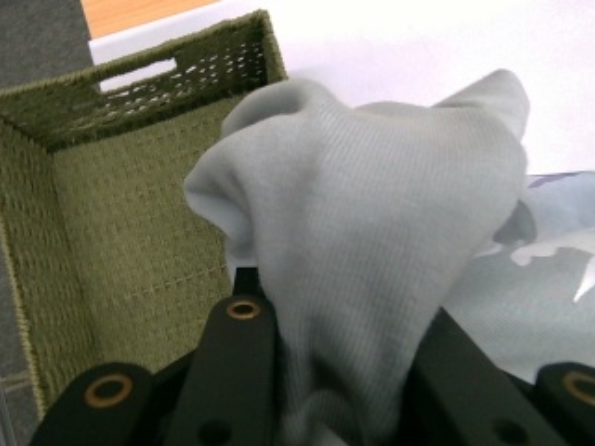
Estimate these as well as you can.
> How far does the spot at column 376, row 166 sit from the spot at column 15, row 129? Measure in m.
Approximately 0.408 m.
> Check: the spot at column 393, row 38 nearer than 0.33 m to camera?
Nope
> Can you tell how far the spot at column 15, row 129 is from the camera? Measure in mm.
Depth: 361 mm.
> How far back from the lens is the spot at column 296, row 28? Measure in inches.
Around 17.8 in.
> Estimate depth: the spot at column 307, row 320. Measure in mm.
The depth is 75 mm.
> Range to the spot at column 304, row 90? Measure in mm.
Estimated at 89 mm.
